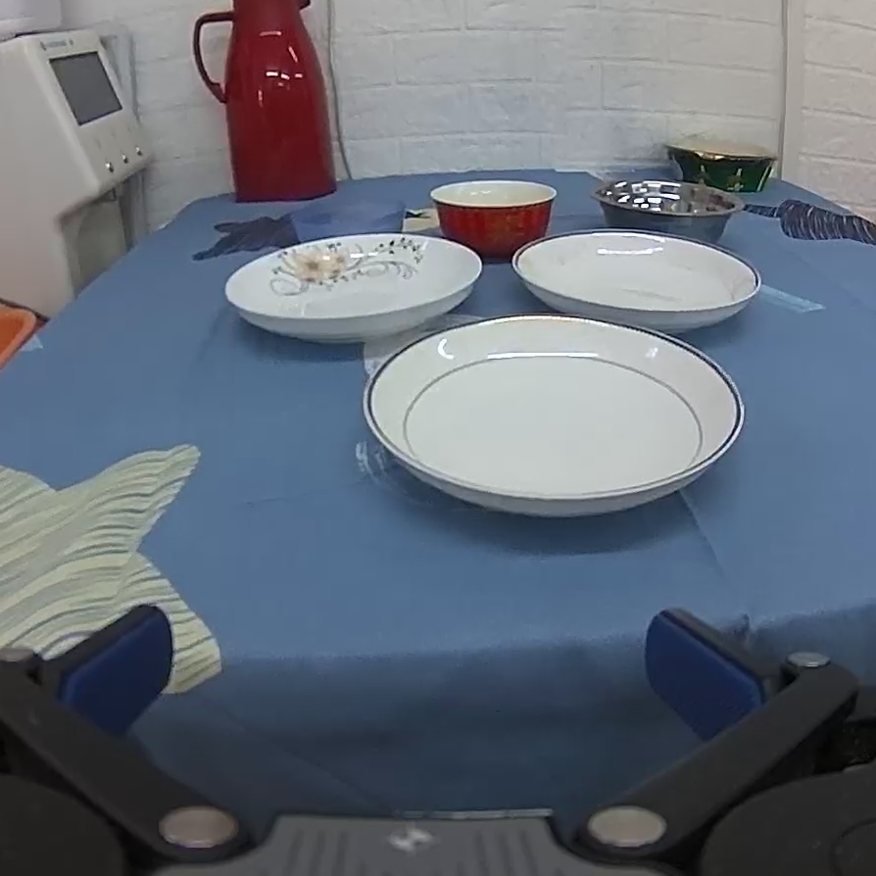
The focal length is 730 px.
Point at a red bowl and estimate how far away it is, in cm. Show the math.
Pixel: (493, 215)
Edge pixels: (438, 220), (550, 220)
Size in the image = 550 - 438 = 112 px
True size ≈ 9.1 cm
Depth = focal length × true size / size in the image = 730 × 9.1 / 112 = 59.3 cm
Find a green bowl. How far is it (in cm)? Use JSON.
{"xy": [723, 164], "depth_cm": 83.2}
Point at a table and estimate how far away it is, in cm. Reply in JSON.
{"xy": [297, 570], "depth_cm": 27.9}
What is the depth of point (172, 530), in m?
0.303
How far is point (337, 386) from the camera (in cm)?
41.6
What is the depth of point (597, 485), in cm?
30.9
